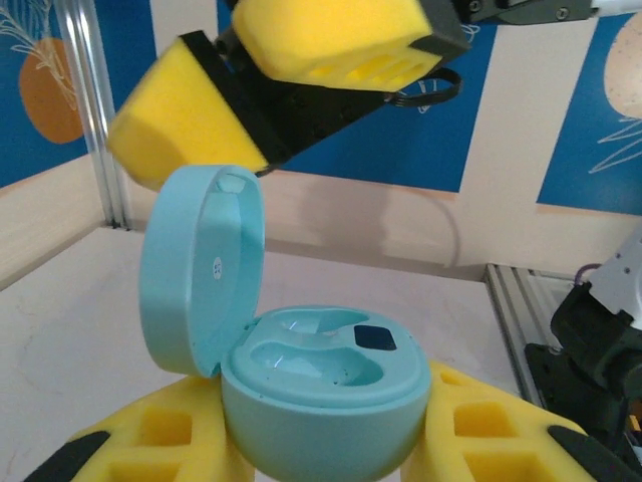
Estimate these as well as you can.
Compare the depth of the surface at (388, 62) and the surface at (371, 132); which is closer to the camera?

surface at (388, 62)

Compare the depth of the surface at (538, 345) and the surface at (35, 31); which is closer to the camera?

surface at (538, 345)

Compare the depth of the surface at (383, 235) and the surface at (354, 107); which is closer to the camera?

surface at (354, 107)

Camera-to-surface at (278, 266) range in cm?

66.0

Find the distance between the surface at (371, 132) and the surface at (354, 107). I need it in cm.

50.7

